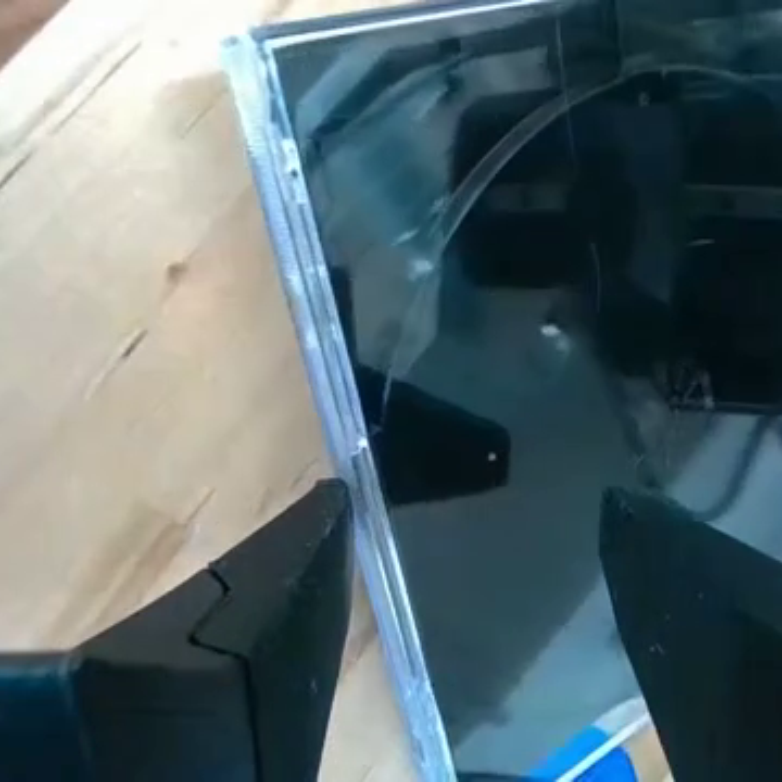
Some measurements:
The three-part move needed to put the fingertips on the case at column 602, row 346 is 0.022 metres right, 0.020 metres up and 0.030 metres forward.
